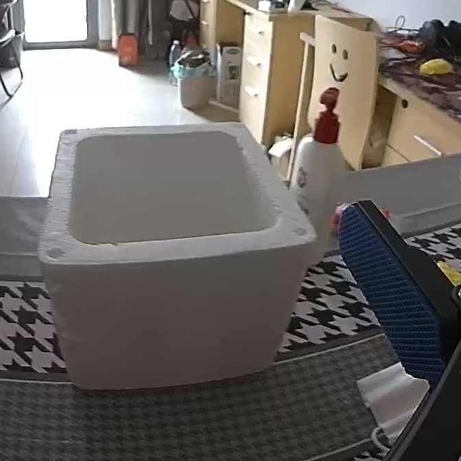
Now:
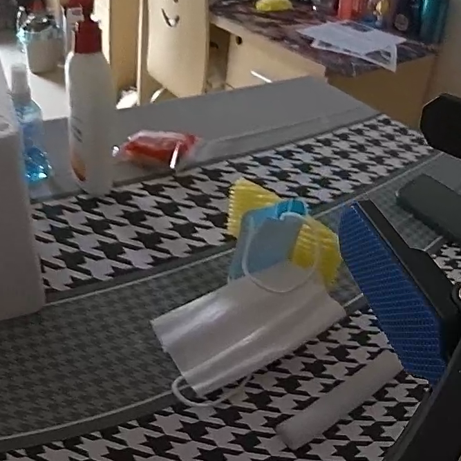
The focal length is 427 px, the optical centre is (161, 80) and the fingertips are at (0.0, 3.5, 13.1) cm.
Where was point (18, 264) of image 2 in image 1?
[268, 338]
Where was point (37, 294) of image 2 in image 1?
[272, 358]
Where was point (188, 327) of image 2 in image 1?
[387, 389]
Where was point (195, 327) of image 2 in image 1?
[393, 389]
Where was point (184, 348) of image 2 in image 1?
[383, 405]
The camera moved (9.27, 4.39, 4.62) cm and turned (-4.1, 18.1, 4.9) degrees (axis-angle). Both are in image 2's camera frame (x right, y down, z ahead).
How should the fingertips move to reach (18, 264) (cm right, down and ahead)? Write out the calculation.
Match in image 1: (268, 338)
Lens distortion: too large to triangulate
Depth by eye ≈ 22.8 cm
Right of the camera ≈ -8.6 cm
Down from the camera ≈ 11.0 cm
Offset = (right, down, depth) - fingertips = (-8.6, 11.0, 22.8) - (0.0, 3.5, 13.1) = (-8.6, 7.5, 9.7) cm
Would closing now pinch that exact spot? no
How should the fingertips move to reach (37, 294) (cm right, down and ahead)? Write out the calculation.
Match in image 1: (272, 358)
Lens distortion: too large to triangulate
Depth by eye ≈ 24.6 cm
Right of the camera ≈ -8.1 cm
Down from the camera ≈ 14.0 cm
Offset = (right, down, depth) - fingertips = (-8.1, 14.0, 24.6) - (0.0, 3.5, 13.1) = (-8.1, 10.5, 11.5) cm
Would closing now pinch that exact spot? no
